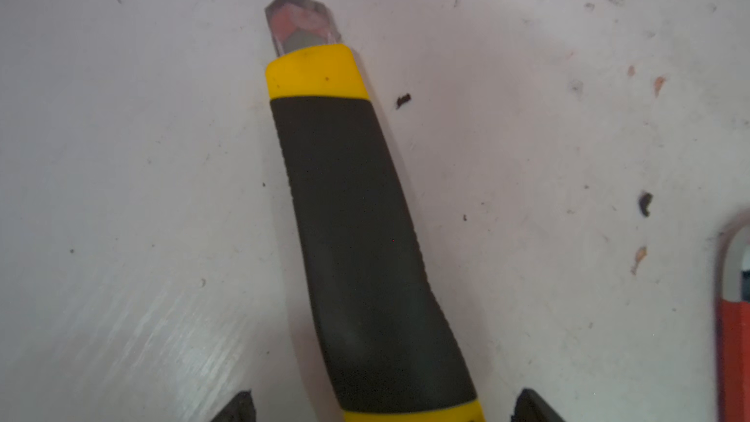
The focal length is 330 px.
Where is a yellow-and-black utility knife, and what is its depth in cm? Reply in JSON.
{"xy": [396, 367], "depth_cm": 9.0}
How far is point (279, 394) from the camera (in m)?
0.103
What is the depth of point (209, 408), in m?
0.100
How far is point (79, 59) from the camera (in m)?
0.103
